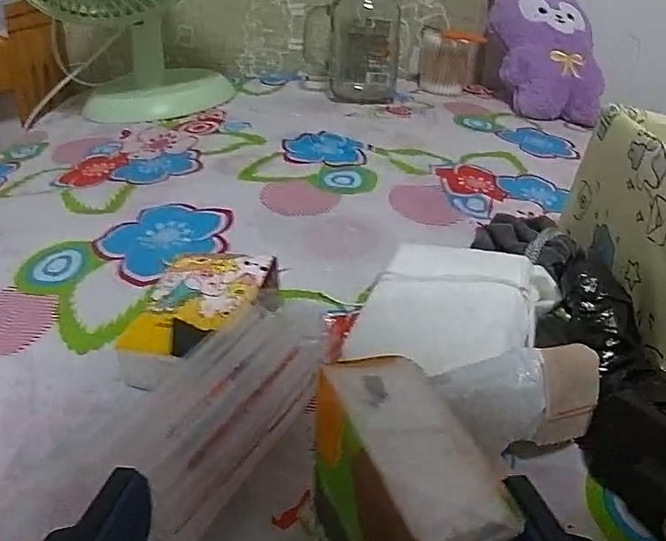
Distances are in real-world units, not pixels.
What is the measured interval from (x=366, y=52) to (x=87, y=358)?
0.441 m

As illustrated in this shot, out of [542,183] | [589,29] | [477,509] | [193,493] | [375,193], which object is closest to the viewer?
[477,509]

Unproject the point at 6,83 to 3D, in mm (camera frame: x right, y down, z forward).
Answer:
(-430, -263, 599)

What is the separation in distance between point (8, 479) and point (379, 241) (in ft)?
0.757

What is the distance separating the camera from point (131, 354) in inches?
7.72

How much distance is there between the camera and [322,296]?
10.47 inches

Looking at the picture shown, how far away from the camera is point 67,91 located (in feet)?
2.102

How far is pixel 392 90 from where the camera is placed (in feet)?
1.873

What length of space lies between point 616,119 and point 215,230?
9.20 inches

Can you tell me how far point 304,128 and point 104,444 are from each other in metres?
0.369

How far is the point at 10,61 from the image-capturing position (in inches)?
22.87

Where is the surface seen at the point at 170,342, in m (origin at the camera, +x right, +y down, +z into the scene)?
(-0.062, 0.027, 0.198)

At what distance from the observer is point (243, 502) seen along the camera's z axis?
6.55 inches

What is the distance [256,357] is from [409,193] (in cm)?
22.1

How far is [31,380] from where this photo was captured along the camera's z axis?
20.7cm

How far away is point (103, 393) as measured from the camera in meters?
0.205

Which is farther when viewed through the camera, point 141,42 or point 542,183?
point 141,42

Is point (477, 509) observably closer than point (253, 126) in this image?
Yes

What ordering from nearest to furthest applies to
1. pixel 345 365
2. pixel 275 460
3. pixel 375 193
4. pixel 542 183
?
1. pixel 345 365
2. pixel 275 460
3. pixel 375 193
4. pixel 542 183

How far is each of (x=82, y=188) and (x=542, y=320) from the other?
32.8cm

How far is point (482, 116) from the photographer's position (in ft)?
1.838

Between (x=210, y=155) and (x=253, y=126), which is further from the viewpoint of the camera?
(x=253, y=126)

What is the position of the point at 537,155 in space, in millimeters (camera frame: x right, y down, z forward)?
(188, -110, 470)
